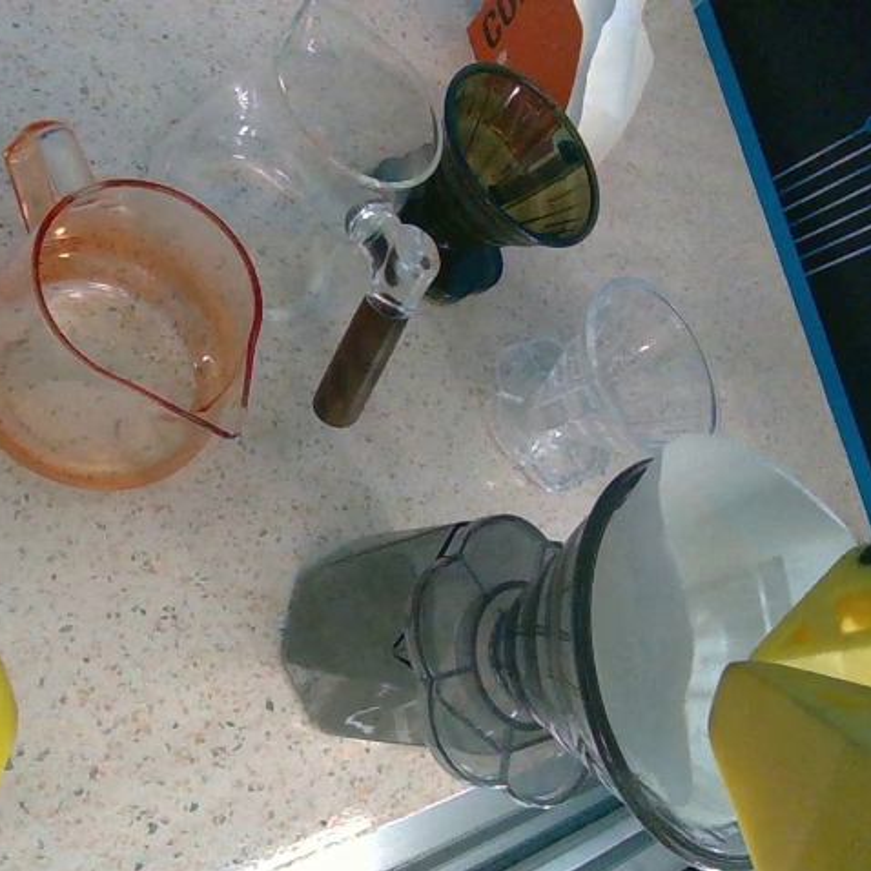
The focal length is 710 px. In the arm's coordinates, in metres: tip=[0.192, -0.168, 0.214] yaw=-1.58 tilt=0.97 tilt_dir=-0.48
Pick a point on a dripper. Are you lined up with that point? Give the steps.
Dripper: at (496, 656)
Going straight down, the gripper lands at: (50, 692)
Gap right in the picture ≈ 0.111 m
Gap up in the picture ≈ 0.013 m
Picture right, in the arm's axes = (cos(yaw), sin(yaw)) = (cos(-1.58), sin(-1.58)) = (-0.009, -1.000)
Picture up, in the arm's axes = (-sin(yaw), cos(yaw)) = (1.000, -0.009)
Move = gap right × picture right + gap up × picture up = 0.111 × (-0.009, -1.000) + 0.013 × (1.000, -0.009) = (0.012, -0.111) m
New position = tip + move = (0.192, -0.168) + (0.012, -0.111) = (0.204, -0.279) m
Distance to move = √(0.012² + (-0.111)²) = 0.112 m
Lined up (within 0.02 m)? 0.112 ≥ 0.02, so no
